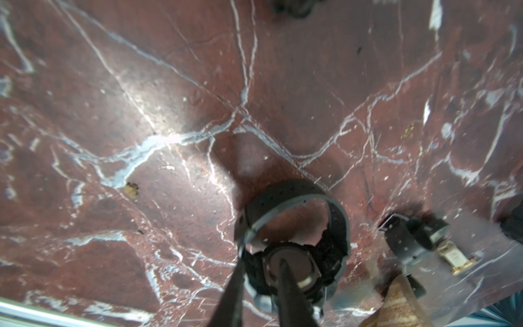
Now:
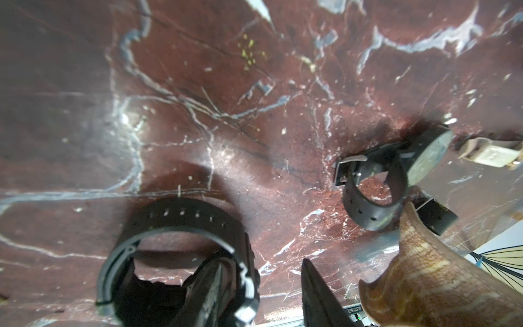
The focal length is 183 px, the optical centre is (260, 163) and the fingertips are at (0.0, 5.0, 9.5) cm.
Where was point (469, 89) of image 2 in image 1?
[460, 207]
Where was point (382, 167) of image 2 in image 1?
[408, 231]
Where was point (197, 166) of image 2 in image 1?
[339, 171]
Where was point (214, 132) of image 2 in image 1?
[363, 158]
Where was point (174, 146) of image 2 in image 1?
[343, 153]
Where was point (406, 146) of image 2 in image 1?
[426, 223]
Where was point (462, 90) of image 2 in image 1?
[458, 205]
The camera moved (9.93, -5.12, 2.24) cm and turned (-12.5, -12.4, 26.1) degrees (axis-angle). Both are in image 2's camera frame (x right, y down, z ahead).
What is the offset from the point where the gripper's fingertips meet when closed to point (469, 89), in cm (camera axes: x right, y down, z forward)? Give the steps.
In image 1: (460, 207)
Lens distortion: small
With the camera's turn undone = (460, 207) rotated by (12.5, 12.4, -26.1) degrees = (574, 37)
Disparity in x = 574 − 469 = 105 px
Pixels from centre = 574 − 260 = 314 px
Depth = (focal length × move right − pixels from centre × move ahead) / disparity = (183 × 9.93 − 314 × 2.24) / 105 = (1817.19 − 703.36) / 105 = 1113.83 / 105 = 10.6 cm
Right of the camera ≈ 12.1 cm
Down from the camera ≈ -4.0 cm
Offset = (right, down, depth) − fingertips = (12.1, -4.0, 10.6) − (0.0, 5.0, 9.5) = (12.1, -9.0, 1.1) cm
Would the fingertips close on that exact spot? no
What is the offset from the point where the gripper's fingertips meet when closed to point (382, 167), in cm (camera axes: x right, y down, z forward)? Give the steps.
In image 1: (408, 231)
Lens distortion: small
With the camera's turn undone = (408, 231) rotated by (12.5, 12.4, -26.1) degrees = (495, 104)
Disparity in x = 495 − 382 = 113 px
Pixels from centre = 495 − 260 = 235 px
Depth = (focal length × move right − pixels from centre × move ahead) / disparity = (183 × 9.93 − 235 × 2.24) / 113 = (1817.19 − 526.4) / 113 = 1290.79 / 113 = 11.4 cm
Right of the camera = (x − centre x) × depth / focal length = (382 − 260) × 11.4 / 183 = 7.6 cm
Down from the camera = (y − centre y) × depth / focal length = (167 − 163) × 11.4 / 183 = 0.2 cm
Offset = (right, down, depth) − fingertips = (7.6, 0.2, 11.4) − (0.0, 5.0, 9.5) = (7.6, -4.8, 1.9) cm
Would the fingertips close on that exact spot? no
